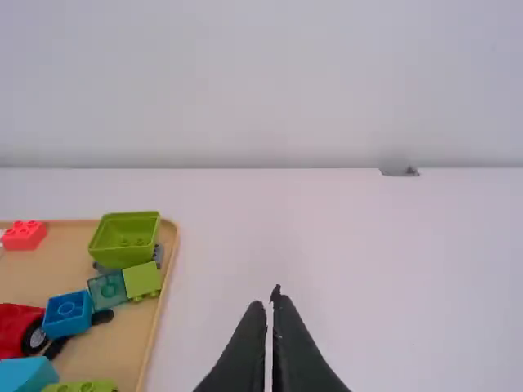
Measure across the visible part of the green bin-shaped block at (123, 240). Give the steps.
Physical span ≈ 6.8 cm
Edge pixels: (89, 242), (157, 239)
Span in the image = √((157 - 89)² + (242 - 239)²) = 68 px
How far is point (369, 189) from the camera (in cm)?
51.3
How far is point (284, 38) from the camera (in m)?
0.484
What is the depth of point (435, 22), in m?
0.480
